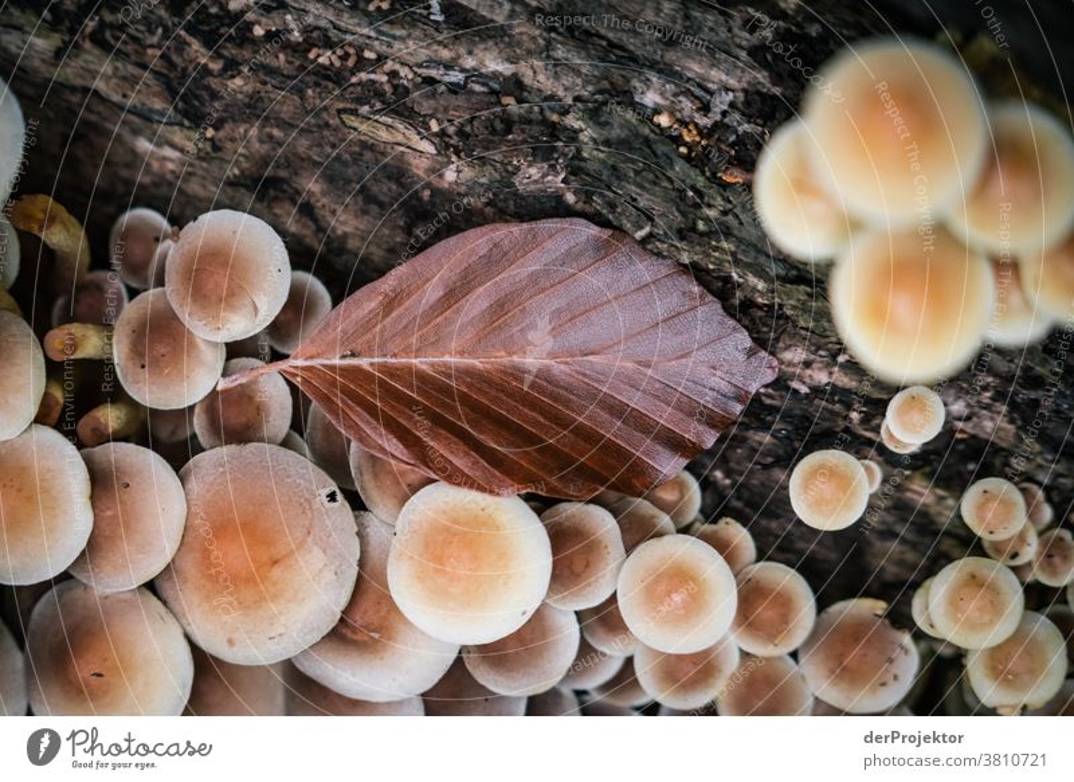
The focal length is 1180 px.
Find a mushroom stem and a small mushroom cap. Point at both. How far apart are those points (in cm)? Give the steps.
Mushroom stem: at (55, 235), depth ≈ 18.2 cm
Small mushroom cap: at (261, 554), depth ≈ 17.4 cm
Offset in the image plane ≈ 5.9 cm
Depth offset = 18.2 - 17.4 = 0.8 cm
Straight-line distance = √(offset in the image plane² + depth offset²) = √(5.9² + 0.8²) = 6.0 cm
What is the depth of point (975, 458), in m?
0.193
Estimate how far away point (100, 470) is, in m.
0.176
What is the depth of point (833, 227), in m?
0.178
